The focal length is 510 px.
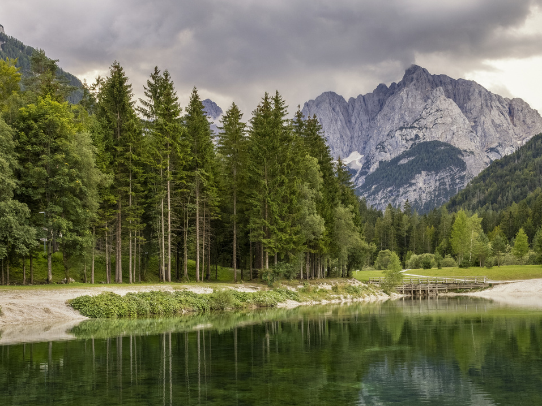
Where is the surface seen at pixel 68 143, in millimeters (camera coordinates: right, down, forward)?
(-16925, -5049, 47558)

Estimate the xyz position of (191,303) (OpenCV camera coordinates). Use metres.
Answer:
(-6.69, 8.94, 46.90)

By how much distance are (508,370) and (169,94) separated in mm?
47922

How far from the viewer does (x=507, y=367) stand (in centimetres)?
1727

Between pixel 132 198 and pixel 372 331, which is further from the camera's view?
pixel 132 198

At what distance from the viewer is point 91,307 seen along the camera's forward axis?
130 feet

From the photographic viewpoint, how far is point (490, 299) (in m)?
69.2

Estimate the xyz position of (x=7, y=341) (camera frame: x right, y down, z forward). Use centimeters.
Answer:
(-1257, 679, 2733)

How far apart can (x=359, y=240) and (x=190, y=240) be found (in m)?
23.3

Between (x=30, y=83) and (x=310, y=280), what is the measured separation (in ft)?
138

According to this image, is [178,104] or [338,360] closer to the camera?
[338,360]

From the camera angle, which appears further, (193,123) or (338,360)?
(193,123)

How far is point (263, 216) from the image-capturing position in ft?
197

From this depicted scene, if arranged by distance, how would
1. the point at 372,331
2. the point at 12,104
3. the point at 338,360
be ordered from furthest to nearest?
the point at 12,104
the point at 372,331
the point at 338,360

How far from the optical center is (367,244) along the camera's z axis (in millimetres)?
74036

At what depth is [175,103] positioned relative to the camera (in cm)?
5732

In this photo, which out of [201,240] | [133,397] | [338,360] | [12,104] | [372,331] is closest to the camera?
[133,397]

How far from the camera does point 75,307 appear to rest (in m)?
39.3

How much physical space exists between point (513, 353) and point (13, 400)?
711 inches

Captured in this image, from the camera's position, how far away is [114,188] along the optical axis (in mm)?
52887

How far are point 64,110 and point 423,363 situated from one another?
44.8 metres

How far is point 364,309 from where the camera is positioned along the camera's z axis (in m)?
53.1

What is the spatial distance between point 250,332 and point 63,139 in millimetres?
26702
